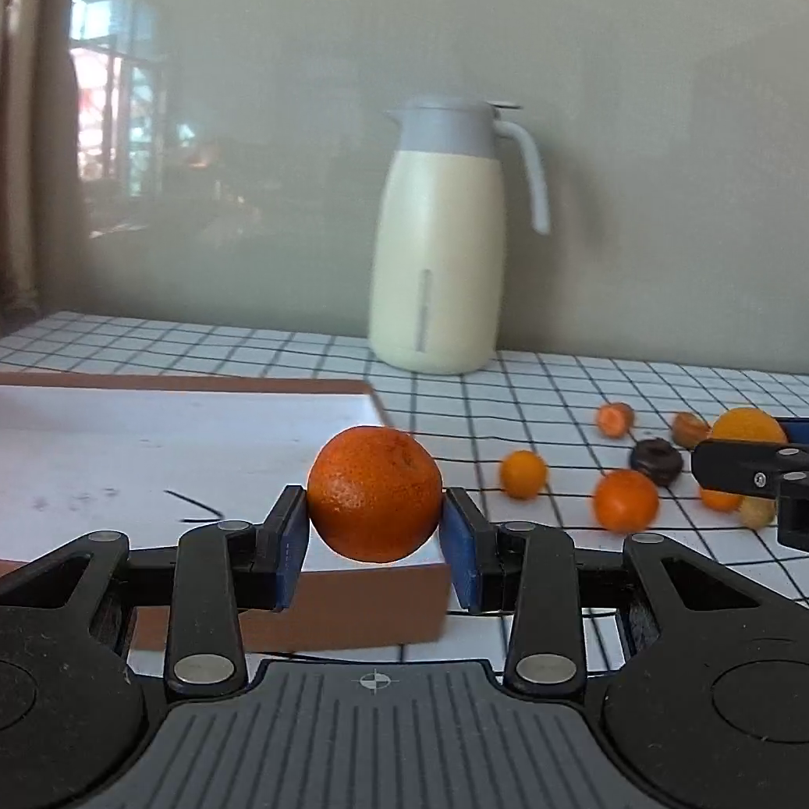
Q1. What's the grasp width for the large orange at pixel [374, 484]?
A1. 1.3 inches.

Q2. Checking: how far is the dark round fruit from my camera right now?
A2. 15.1 inches.

